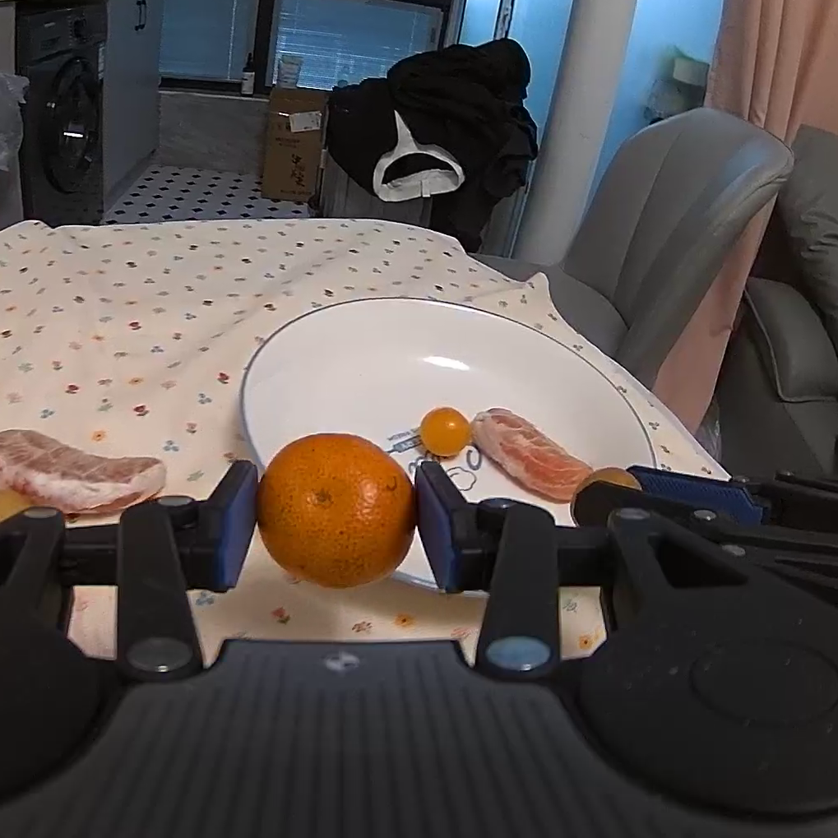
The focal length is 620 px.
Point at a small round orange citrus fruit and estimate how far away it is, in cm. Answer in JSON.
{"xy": [334, 498], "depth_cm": 13.7}
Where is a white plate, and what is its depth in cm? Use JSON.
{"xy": [366, 368], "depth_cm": 34.3}
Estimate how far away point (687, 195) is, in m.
0.957
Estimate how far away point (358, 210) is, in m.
1.255
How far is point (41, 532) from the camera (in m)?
0.088
